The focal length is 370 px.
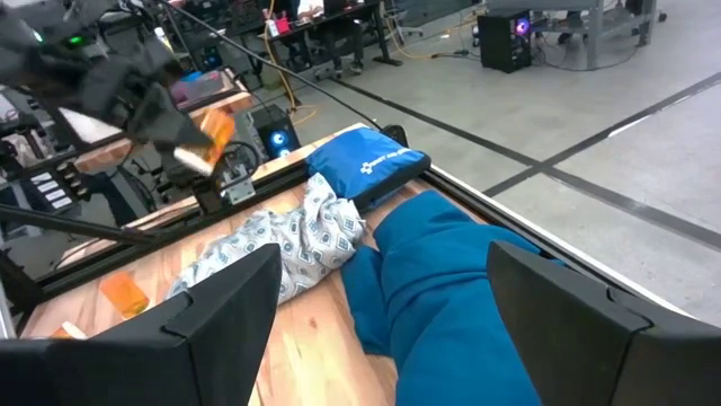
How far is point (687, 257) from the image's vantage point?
1384 millimetres

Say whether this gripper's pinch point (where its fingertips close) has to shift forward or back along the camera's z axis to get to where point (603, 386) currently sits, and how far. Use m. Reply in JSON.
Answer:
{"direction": "back", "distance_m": 0.045}

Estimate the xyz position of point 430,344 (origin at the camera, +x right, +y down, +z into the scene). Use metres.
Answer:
(0.061, 0.121, 0.312)

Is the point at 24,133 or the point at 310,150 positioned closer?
the point at 310,150

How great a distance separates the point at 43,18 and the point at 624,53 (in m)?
3.86

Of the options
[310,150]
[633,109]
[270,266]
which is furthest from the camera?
[633,109]

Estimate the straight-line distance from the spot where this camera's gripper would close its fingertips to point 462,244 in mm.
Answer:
305

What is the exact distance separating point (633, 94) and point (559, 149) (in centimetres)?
84.2

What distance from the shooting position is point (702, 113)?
2.08m

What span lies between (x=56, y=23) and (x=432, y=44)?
498.4 centimetres

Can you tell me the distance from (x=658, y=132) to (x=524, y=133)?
28.03 inches

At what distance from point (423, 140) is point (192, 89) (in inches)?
64.38

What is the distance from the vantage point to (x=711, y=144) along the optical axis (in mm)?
1854

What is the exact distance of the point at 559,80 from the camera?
2970 millimetres

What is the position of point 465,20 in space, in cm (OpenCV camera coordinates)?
(150.1, -255.1, 512.6)

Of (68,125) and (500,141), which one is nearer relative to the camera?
(68,125)

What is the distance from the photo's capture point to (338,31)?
4629 millimetres

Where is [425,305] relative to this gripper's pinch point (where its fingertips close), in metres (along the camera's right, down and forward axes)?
(0.052, 0.078, 0.235)

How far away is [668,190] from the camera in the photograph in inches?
66.32

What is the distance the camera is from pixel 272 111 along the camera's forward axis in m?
2.63

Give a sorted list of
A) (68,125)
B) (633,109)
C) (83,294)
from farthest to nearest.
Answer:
(633,109) → (68,125) → (83,294)

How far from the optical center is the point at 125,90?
378mm

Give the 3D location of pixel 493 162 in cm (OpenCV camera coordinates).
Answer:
(83.6, -24.4, 227.0)

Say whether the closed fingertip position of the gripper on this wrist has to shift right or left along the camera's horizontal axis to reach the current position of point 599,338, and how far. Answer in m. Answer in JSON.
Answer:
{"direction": "right", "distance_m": 0.032}

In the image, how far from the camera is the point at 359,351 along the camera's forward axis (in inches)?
16.28

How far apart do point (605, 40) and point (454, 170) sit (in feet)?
7.32

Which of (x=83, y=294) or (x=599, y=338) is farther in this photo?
(x=83, y=294)
